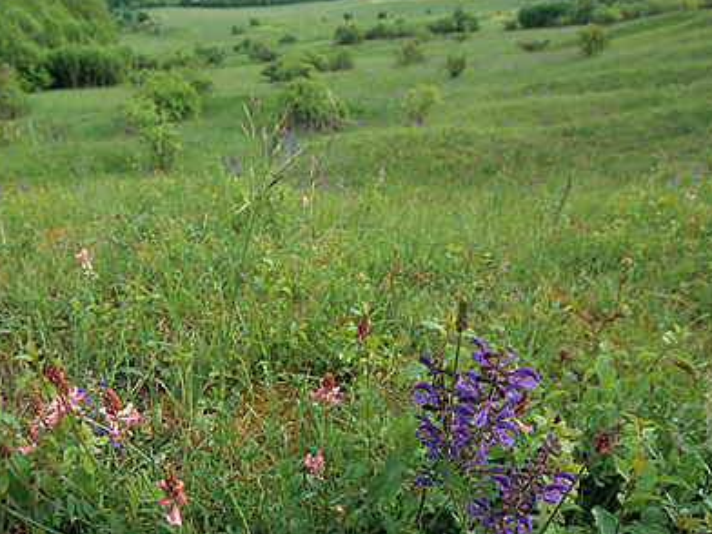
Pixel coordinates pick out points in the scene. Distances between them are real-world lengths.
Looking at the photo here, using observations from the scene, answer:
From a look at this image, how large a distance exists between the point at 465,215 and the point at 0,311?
4503 mm

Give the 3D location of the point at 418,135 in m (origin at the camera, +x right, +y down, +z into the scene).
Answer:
(2.65, -5.93, 21.70)

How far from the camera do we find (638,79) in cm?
2885

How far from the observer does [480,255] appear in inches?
156

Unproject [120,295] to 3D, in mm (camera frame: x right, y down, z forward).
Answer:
(-1418, 169, 2608)

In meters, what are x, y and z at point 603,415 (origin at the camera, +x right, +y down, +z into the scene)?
(0.89, 0.54, 1.82)

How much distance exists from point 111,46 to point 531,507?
7183cm

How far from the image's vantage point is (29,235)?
2.94 metres

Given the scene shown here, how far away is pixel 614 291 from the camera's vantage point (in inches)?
142

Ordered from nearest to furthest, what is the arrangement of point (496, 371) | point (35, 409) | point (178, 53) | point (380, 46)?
point (496, 371)
point (35, 409)
point (178, 53)
point (380, 46)

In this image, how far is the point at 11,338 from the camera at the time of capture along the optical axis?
2.29 meters

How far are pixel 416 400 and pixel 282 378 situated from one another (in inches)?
49.4

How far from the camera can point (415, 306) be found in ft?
9.28

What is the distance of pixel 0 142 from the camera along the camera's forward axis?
1210 inches

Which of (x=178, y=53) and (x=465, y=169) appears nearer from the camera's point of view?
(x=465, y=169)

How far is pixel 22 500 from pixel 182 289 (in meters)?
1.32

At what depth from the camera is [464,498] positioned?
119cm

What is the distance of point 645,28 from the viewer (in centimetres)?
5025

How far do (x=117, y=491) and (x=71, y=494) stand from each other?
149 millimetres

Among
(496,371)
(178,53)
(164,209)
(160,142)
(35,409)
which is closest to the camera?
(496,371)

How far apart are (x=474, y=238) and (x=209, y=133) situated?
27.8m

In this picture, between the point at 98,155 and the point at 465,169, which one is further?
the point at 98,155

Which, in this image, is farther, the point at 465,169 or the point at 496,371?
the point at 465,169
